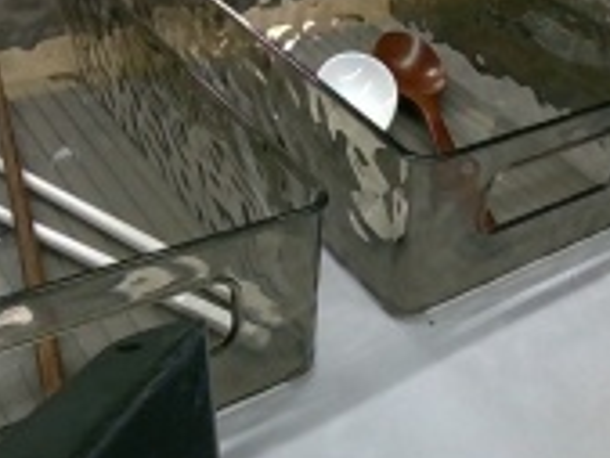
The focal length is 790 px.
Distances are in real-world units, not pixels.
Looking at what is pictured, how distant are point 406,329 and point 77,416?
0.239 metres

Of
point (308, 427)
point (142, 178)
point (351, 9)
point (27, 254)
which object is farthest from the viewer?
point (351, 9)

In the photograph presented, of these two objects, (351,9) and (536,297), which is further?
(351,9)

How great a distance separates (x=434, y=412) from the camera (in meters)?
0.274

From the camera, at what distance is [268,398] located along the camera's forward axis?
27.9cm

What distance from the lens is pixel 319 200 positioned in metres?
0.247

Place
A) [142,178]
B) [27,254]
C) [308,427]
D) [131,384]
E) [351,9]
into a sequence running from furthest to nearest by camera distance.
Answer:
[351,9]
[142,178]
[27,254]
[308,427]
[131,384]

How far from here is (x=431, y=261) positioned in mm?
296

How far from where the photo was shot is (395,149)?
0.270 metres

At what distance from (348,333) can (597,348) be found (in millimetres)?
101

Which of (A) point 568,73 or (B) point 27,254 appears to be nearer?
(B) point 27,254

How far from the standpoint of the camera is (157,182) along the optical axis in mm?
379

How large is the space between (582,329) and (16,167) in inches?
9.88

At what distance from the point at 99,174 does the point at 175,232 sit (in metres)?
0.056

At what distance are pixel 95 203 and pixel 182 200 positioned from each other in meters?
0.037

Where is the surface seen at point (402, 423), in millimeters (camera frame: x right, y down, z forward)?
(34, 69, 270)

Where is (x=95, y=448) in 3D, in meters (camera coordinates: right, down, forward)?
(-0.018, 0.020, 0.072)

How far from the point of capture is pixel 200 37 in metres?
0.390

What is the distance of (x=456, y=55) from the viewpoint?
464mm

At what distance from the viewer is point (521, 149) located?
285mm

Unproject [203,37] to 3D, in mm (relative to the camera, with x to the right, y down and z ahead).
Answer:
(-44, -87, 387)

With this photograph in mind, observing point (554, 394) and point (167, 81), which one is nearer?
point (554, 394)

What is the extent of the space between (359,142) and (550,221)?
9.6cm
